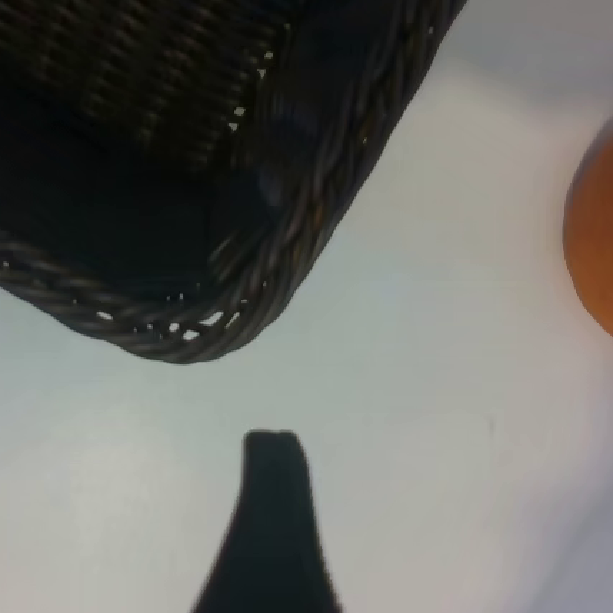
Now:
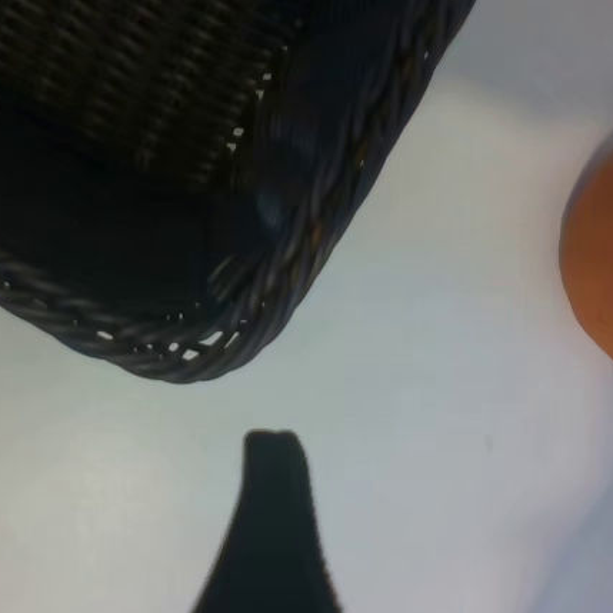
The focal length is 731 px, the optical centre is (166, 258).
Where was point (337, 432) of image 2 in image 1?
[335, 416]
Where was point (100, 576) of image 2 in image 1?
[98, 557]
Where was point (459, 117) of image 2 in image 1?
[461, 102]
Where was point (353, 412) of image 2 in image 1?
[351, 397]
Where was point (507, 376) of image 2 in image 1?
[506, 362]
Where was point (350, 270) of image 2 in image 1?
[350, 255]
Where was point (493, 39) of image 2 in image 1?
[497, 23]
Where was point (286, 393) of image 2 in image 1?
[284, 378]
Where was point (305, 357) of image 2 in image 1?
[303, 342]
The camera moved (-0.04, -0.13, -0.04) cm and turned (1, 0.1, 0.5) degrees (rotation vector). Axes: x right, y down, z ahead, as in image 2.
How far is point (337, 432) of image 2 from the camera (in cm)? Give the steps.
Match in image 1: (335, 416)
Lens distortion: small
With the camera's turn undone = (335, 416) rotated by (-1, -0.1, -0.5) degrees = (336, 428)
Parallax in y = 428 − 432 = -4 px, too small to triangulate
Depth ≈ 30.8 cm
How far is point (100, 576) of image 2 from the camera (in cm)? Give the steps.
Match in image 1: (98, 557)
Lens distortion: small
With the camera's turn undone = (98, 557) rotated by (-1, -0.1, -0.5) degrees = (99, 573)
Parallax in y = 573 − 576 = -3 px, too small to triangulate
Depth ≈ 31.5 cm
